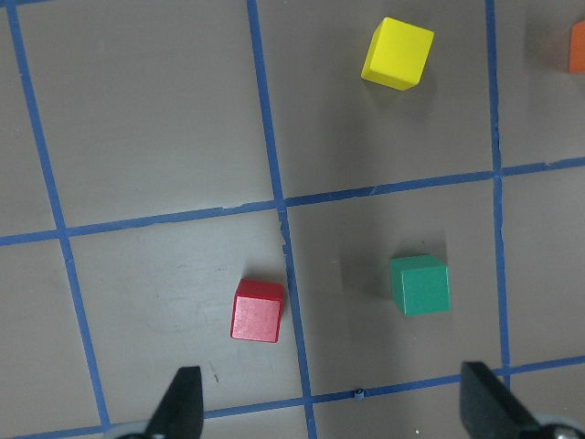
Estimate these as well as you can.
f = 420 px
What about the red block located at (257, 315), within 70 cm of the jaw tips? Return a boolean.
true
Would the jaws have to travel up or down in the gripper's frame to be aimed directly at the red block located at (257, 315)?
down
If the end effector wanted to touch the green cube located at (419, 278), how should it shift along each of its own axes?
right 11.2 cm / down 3.1 cm / forward 27.0 cm
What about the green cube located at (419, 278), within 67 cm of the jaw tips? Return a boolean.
true
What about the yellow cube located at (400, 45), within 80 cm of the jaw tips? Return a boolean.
true
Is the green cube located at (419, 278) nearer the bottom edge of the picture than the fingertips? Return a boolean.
false
